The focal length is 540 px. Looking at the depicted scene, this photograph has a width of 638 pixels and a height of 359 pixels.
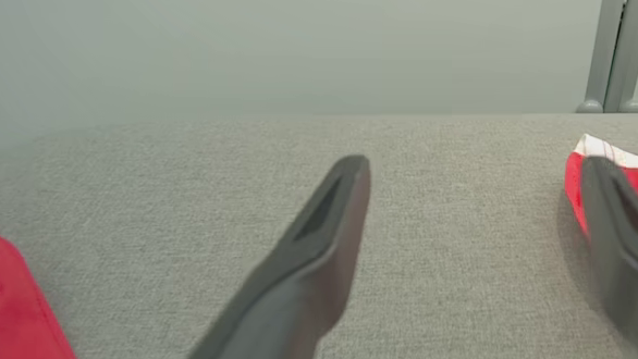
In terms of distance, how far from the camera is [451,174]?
0.347 meters

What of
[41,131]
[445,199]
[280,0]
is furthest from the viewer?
[41,131]

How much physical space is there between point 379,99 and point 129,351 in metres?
0.544

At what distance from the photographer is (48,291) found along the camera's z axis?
1.007 feet

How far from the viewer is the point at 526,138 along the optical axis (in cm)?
38.6

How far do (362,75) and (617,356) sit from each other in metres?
0.564

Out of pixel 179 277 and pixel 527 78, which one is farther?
pixel 527 78

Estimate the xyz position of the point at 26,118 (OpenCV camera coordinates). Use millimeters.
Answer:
(-391, -87, 832)

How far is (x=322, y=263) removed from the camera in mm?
82

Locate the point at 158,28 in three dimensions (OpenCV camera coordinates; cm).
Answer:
(-19.9, -19.4, 73.2)

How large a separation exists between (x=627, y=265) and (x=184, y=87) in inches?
29.45

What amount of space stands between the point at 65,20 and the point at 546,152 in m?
0.633

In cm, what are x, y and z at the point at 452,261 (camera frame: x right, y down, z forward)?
(7.0, 4.4, 27.8)

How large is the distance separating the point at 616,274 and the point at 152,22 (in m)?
0.730

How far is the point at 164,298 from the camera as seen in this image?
0.289m

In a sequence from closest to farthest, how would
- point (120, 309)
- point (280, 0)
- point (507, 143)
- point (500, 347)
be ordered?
point (500, 347) < point (120, 309) < point (507, 143) < point (280, 0)

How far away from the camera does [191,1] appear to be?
706mm

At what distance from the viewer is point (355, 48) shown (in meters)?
0.709

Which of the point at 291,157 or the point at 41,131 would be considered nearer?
the point at 291,157

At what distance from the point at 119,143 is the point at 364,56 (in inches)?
14.37

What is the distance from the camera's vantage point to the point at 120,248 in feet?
1.075

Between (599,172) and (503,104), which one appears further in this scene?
(503,104)

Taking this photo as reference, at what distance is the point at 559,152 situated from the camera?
0.361m
